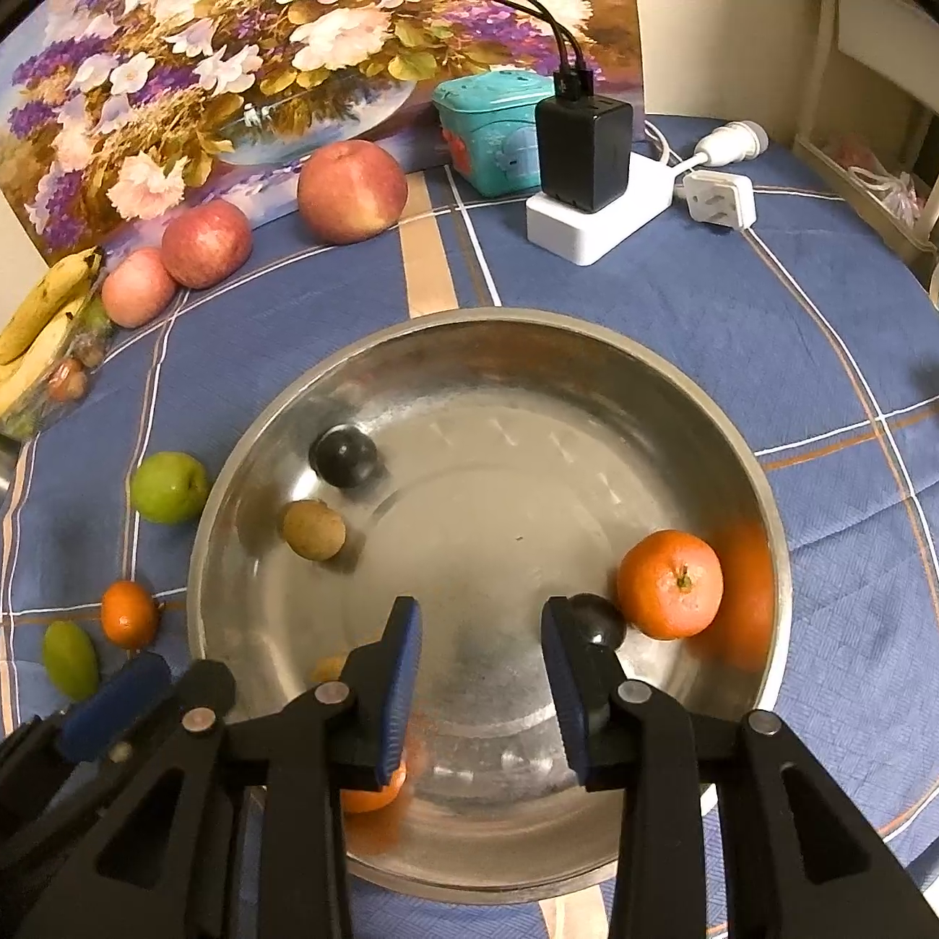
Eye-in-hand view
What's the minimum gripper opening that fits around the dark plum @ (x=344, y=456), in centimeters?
approx. 2.8 centimeters

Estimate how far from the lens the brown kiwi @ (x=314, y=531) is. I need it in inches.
approx. 6.6 inches

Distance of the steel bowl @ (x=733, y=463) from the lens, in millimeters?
approx. 145 millimeters

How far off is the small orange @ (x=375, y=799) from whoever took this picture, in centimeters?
approx. 12.4 centimeters

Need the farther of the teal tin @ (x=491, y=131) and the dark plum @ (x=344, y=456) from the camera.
the teal tin

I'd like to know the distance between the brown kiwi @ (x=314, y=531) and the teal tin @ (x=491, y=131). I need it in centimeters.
approx. 26.1 centimeters

